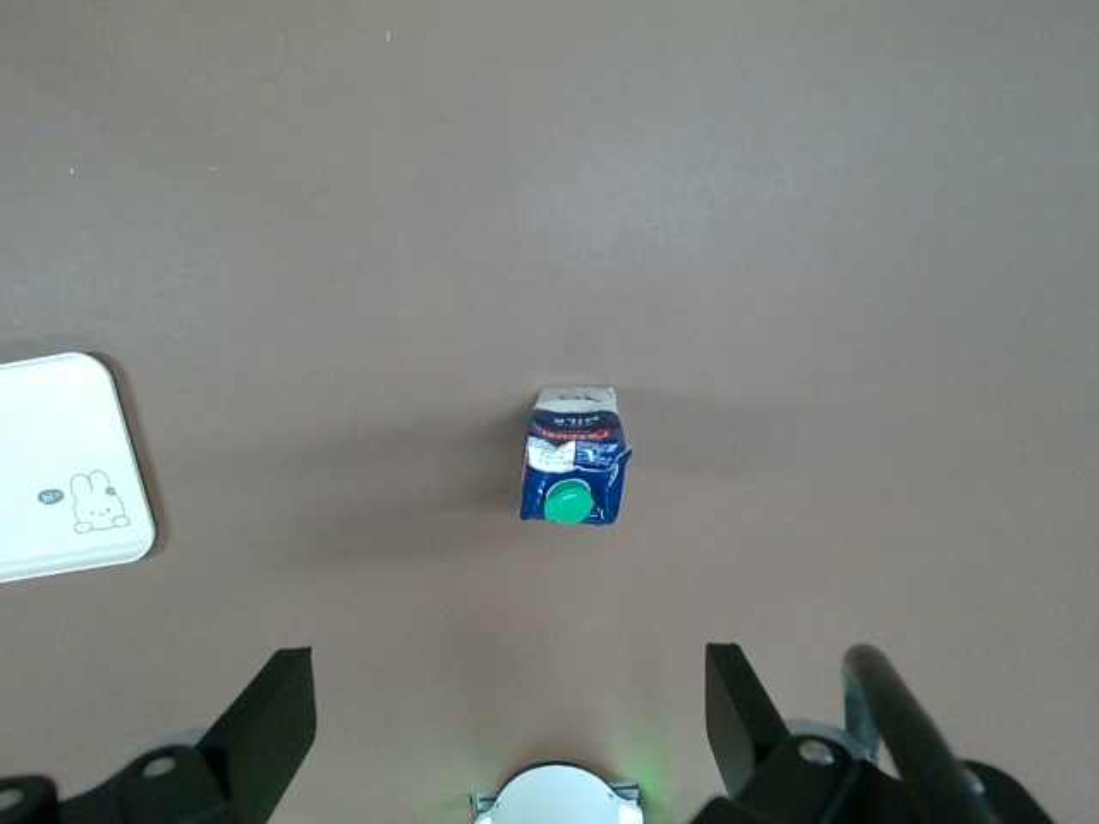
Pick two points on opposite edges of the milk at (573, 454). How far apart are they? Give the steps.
Physical size ≈ 7.4 cm
Edges: (524, 452), (629, 458)
Apparent size = √((629 − 524)² + (458 − 452)²) = 105 px
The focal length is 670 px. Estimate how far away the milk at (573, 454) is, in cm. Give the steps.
Distance from the camera = focal length × physical size / apparent size = 670 × 7.4 / 105 = 47.2 cm
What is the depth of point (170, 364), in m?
0.654
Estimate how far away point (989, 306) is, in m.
0.628
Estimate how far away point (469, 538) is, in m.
0.682
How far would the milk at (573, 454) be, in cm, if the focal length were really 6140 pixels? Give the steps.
Distance from the camera = focal length × physical size / apparent size = 6140 × 7.4 / 105 = 432.7 cm
